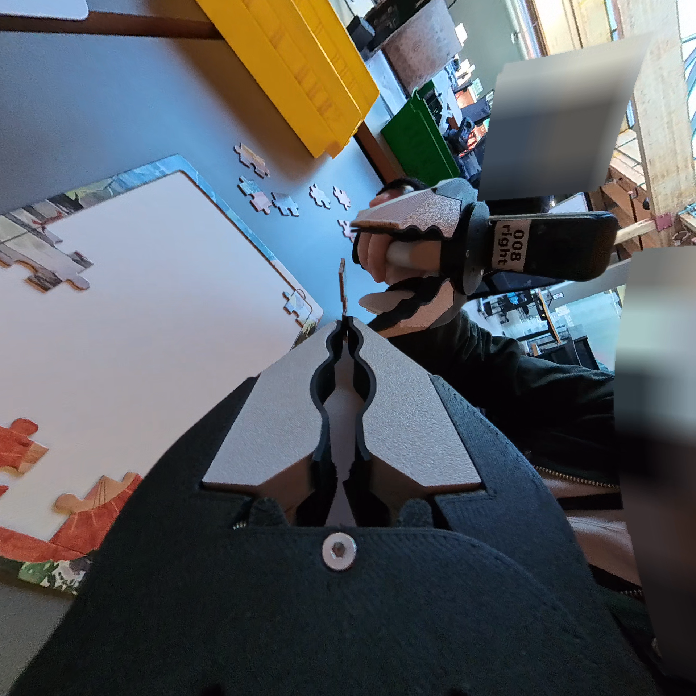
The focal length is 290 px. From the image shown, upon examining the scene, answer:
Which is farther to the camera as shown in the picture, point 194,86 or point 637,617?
point 194,86

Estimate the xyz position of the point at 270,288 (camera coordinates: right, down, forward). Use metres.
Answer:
(-0.084, -0.065, 0.317)

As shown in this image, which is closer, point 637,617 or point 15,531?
point 15,531

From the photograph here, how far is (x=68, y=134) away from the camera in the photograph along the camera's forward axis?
8.37 inches

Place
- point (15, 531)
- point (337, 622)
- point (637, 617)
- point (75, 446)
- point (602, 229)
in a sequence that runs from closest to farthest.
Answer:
point (337, 622) → point (15, 531) → point (75, 446) → point (602, 229) → point (637, 617)

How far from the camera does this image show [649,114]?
4600 millimetres

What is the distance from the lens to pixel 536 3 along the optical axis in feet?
14.34

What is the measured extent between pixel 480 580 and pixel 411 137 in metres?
0.94

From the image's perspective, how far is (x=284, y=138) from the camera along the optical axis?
43.7cm

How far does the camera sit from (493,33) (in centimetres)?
455.0

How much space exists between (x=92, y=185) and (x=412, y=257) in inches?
9.71

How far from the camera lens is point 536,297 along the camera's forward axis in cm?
484.5

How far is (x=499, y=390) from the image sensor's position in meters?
0.47

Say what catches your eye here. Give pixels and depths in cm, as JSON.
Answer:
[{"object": "puzzle board", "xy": [150, 282], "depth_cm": 22.4}, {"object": "green bin", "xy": [418, 146], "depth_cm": 78.0}]

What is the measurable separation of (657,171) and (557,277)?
7.58m

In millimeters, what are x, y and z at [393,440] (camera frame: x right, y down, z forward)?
(11, 24, 74)

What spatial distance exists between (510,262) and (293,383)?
228 millimetres

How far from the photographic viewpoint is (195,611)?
1.72 inches
